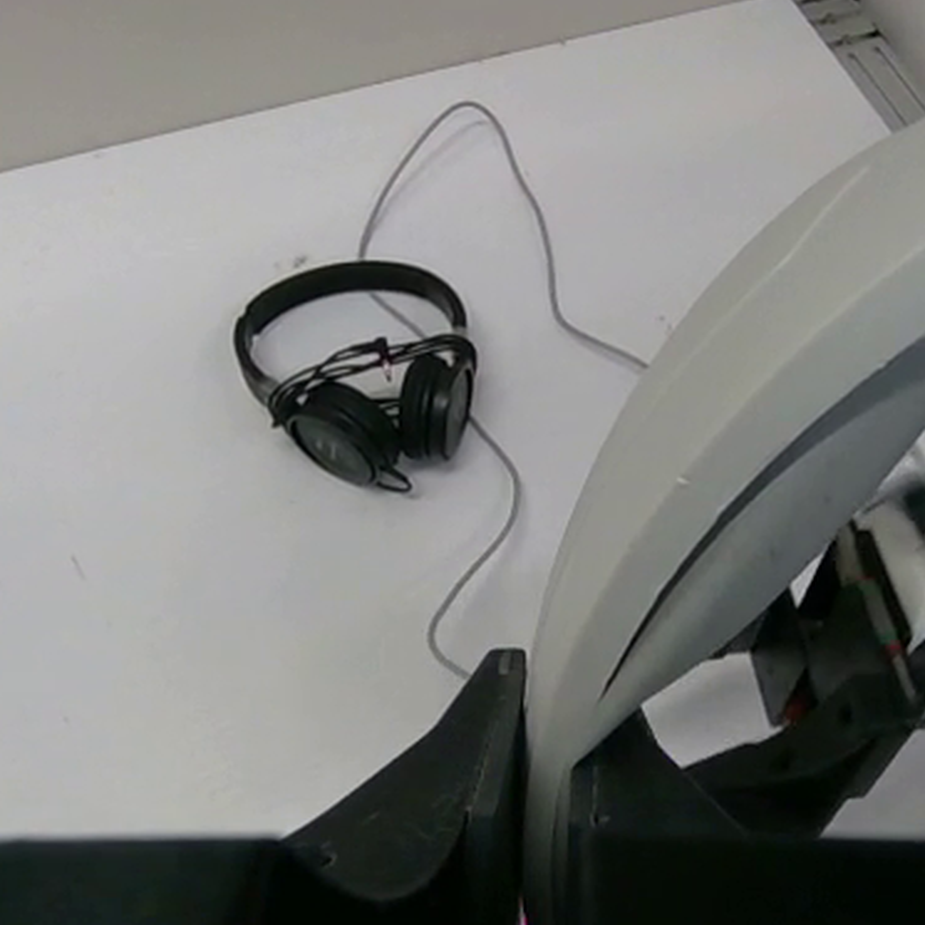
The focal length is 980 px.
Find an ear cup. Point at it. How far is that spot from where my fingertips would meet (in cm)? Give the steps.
Where the fingertips would meet: at (557, 678), depth ≈ 14.9 cm
Ear cup: at (340, 430), depth ≈ 59.4 cm
Forward = object depth − fingertip depth = 59.4 − 14.9 = 44.5 cm
Right of the fingertips ≈ -15.0 cm
Down from the fingertips ≈ -10.2 cm
Straight-line distance = √(forward² + right² + down²) = √(44.5² + (-15.0)² + (-10.2)²) = 48.1 cm
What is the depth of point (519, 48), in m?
0.807
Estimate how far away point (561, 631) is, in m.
0.102
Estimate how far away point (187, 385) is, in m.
0.649
